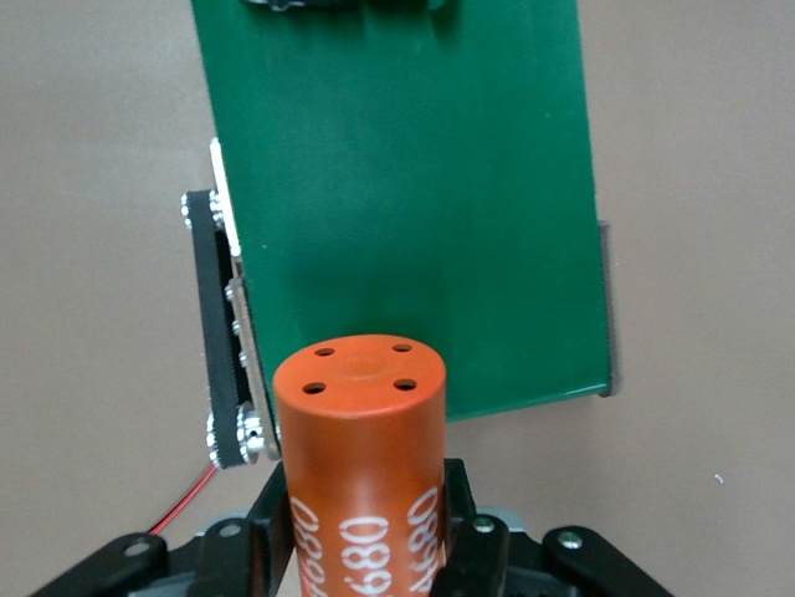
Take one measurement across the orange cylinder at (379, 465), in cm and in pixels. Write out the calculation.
Physical size: about 4.1 cm
Edge pixels: (285, 465), (442, 465)
Size in pixels = 442 - 285 = 157 px
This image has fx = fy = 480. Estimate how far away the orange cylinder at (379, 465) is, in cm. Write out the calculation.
Distance from the camera = focal length * physical size / size in pixels = 480 * 4.1 / 157 = 12.5 cm
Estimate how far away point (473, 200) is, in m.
0.198
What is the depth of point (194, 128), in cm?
24.8
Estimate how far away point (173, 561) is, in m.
0.110
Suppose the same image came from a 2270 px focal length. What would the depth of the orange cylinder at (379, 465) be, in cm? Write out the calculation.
Distance from the camera = focal length * physical size / size in pixels = 2270 * 4.1 / 157 = 59.3 cm
